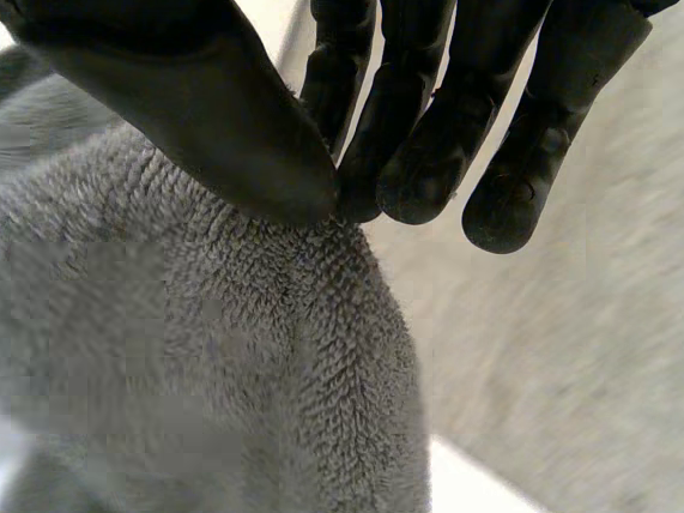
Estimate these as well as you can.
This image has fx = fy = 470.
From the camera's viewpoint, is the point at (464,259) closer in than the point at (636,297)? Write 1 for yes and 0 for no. 0
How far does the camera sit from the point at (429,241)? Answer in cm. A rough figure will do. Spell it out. seventy centimetres
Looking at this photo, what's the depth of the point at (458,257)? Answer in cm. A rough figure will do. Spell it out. sixty-seven centimetres
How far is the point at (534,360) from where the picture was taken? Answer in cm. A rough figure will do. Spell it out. sixty centimetres
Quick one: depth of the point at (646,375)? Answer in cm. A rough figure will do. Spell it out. fifty-three centimetres
